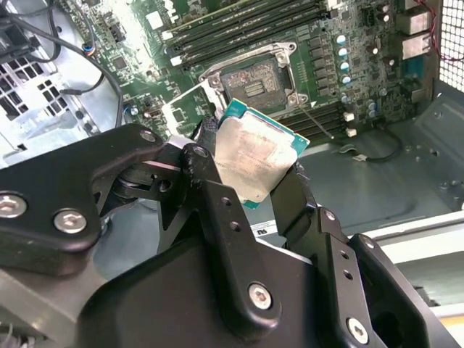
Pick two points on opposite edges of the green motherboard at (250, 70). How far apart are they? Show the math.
Real span ≈ 31.5 cm
Edge pixels: (109, 70), (423, 70)
Apparent span = 423 − 109 = 314 px
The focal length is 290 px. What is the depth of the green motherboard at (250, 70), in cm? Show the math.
Distance from the camera = focal length × real span / apparent span = 290 × 31.5 / 314 = 29.1 cm
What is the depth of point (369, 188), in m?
0.267
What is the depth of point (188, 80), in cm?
30.1
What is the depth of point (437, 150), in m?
0.243
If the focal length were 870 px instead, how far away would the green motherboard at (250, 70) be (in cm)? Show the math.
Distance from the camera = focal length × real span / apparent span = 870 × 31.5 / 314 = 87.3 cm
